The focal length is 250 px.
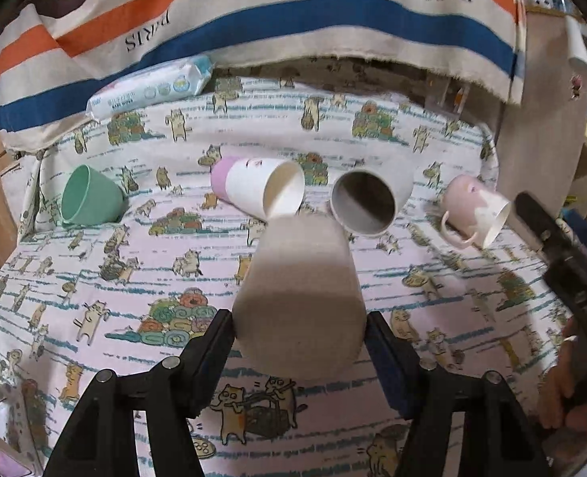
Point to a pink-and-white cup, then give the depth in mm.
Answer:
[258, 183], 260 mm

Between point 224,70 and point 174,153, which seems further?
point 224,70

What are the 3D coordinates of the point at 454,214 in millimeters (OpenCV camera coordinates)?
(232, -38, 302)

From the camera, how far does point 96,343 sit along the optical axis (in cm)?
15.2

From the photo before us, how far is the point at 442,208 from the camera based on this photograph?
32.1 cm

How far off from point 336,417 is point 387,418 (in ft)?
0.117

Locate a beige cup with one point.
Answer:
(300,295)

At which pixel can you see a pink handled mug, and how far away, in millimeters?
(477, 211), 264 millimeters

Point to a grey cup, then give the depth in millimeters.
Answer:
(368,197), 345 millimeters

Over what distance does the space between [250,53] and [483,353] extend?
1.654 feet

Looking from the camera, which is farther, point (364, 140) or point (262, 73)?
point (262, 73)

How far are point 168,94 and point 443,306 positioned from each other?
0.441 meters

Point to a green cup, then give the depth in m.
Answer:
[90,197], 0.265 m

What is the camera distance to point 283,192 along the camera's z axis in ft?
1.060

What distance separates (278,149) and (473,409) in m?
0.375

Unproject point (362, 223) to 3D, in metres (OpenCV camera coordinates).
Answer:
(0.089, -0.020, 0.308)

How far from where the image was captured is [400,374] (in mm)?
66

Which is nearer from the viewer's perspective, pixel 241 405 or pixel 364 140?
pixel 241 405

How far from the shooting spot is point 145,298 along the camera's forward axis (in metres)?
0.201

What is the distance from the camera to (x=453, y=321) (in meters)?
0.188

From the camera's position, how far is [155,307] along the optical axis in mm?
194

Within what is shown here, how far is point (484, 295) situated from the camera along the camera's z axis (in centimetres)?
21.7
